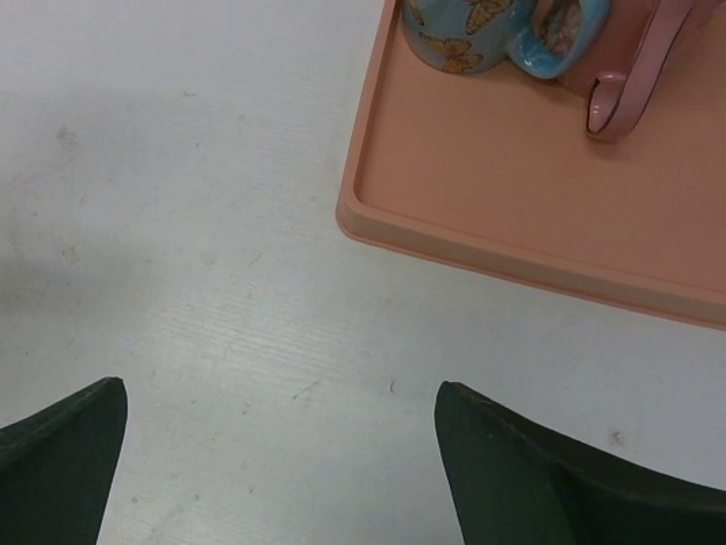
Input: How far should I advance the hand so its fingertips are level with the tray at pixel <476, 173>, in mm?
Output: about 229 millimetres
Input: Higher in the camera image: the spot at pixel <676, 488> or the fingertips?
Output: the fingertips
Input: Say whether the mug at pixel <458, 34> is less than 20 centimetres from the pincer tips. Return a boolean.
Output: false
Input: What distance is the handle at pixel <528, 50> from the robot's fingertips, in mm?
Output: about 321 millimetres
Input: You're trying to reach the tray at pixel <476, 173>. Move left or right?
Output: right
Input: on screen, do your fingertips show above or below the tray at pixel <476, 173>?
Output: below
